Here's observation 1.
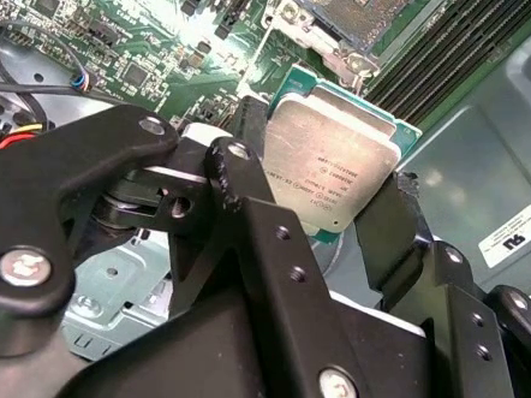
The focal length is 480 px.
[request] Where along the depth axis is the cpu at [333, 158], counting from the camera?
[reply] 14.6 cm
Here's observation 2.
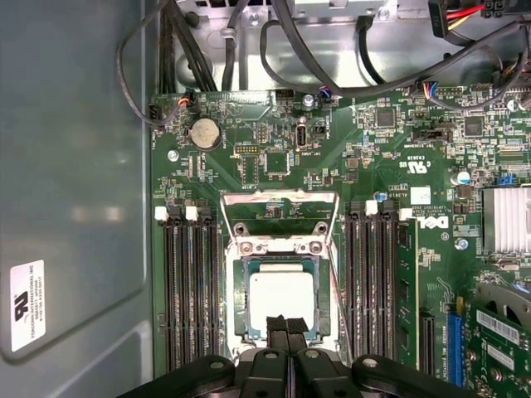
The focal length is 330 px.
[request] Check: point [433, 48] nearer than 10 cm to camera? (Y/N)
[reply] N
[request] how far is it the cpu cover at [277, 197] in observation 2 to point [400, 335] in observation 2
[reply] 12.0 cm
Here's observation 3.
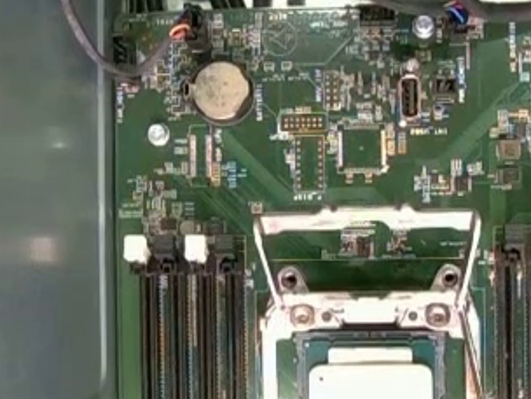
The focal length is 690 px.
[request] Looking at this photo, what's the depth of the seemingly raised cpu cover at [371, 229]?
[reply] 23.8 cm
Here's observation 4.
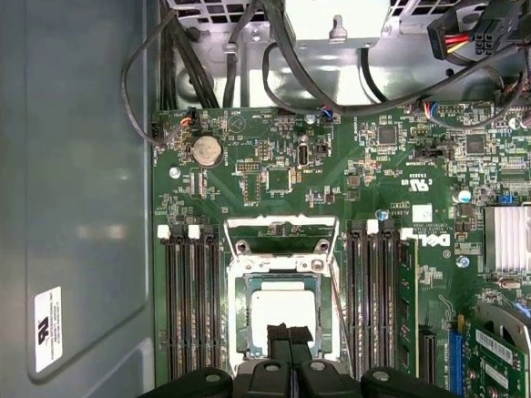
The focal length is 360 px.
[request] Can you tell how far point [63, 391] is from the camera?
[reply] 15.2 cm
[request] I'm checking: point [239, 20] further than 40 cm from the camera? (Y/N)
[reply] N
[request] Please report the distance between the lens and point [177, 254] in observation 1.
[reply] 11.9 cm
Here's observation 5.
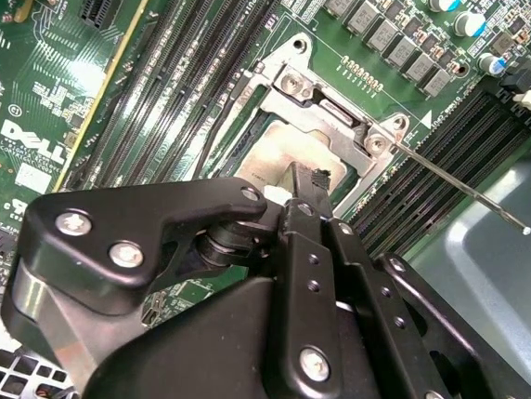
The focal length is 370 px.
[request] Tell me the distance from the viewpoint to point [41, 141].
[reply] 16.2 cm
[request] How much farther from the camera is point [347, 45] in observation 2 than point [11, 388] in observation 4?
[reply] 11.2 cm
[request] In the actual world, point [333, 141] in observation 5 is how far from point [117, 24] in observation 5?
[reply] 9.6 cm
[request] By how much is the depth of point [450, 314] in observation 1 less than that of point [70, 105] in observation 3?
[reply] 13.8 cm
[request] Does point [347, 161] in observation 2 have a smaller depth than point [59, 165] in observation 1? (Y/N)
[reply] N
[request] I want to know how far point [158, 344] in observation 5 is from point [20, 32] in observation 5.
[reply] 13.9 cm
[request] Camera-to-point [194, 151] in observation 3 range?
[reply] 25.1 cm
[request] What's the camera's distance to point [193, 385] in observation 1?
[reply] 6.2 cm
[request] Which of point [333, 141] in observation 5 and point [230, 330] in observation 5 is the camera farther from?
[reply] point [333, 141] in observation 5
